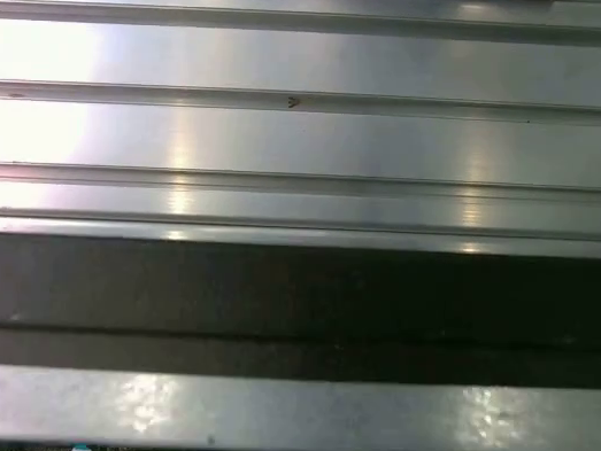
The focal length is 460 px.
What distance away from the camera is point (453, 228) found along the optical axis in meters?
0.221

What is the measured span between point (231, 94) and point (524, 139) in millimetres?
145

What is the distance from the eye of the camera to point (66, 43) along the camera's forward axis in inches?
8.79

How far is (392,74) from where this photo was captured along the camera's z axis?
22.4 cm

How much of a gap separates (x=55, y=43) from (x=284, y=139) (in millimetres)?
122

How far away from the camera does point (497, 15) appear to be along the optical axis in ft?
0.737

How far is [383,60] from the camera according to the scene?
8.82 inches

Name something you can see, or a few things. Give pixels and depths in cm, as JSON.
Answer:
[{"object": "ribbed metal table", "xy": [307, 135], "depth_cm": 22.3}]

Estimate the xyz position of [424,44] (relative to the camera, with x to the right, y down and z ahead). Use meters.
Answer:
(0.061, -0.089, 0.225)

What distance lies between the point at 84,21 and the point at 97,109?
0.045m

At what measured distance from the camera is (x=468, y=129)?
0.223 metres

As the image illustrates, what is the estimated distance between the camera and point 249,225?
22.2 centimetres

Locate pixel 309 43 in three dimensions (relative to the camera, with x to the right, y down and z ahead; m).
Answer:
(0.005, -0.089, 0.224)

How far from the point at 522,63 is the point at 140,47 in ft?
0.616

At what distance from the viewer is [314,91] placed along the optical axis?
223mm
